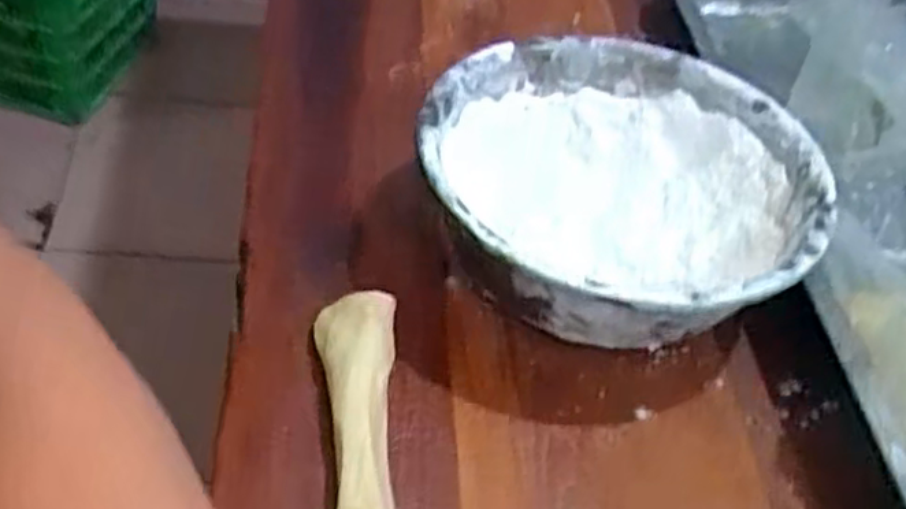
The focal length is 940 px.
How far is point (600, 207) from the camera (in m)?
0.501
